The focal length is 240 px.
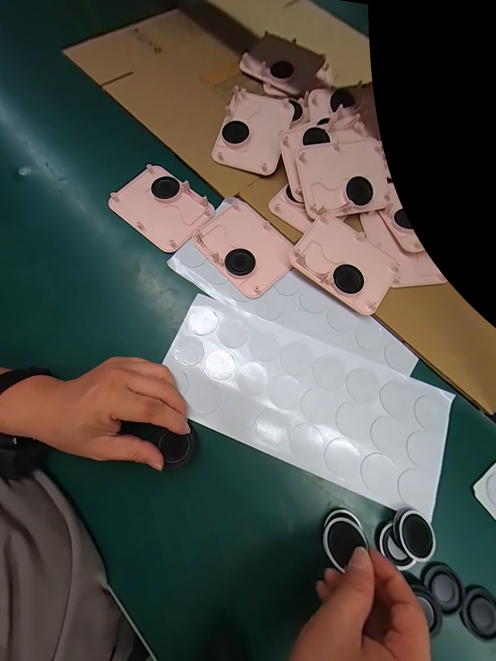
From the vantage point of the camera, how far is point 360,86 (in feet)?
1.131

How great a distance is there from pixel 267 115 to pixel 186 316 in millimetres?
327

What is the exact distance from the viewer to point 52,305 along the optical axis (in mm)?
975

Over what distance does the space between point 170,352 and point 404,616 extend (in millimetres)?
293

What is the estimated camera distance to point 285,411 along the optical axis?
27.0 cm

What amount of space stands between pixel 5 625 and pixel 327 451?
0.281 m

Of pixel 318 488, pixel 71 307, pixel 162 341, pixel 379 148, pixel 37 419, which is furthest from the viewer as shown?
pixel 71 307

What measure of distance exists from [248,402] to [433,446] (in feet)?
0.694

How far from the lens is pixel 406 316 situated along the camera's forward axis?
29.9 cm

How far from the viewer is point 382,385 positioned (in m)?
0.280

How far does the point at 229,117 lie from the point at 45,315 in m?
1.070

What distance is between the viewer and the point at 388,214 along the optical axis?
0.334m

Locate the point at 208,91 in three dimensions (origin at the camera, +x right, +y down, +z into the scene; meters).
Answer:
(-0.088, -0.536, 0.532)

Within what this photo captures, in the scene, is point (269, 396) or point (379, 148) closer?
point (269, 396)

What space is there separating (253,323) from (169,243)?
0.152 meters

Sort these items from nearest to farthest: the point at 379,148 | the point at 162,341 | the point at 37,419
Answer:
1. the point at 37,419
2. the point at 162,341
3. the point at 379,148

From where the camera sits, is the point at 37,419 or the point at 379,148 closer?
the point at 37,419

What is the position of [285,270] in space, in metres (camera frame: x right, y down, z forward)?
(0.050, -0.079, 0.314)

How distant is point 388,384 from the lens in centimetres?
28.1

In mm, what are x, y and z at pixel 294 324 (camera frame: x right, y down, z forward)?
(57, -8, 296)

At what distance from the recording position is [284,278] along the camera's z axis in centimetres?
31.3

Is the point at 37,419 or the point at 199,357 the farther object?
the point at 199,357

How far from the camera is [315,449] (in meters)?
0.259
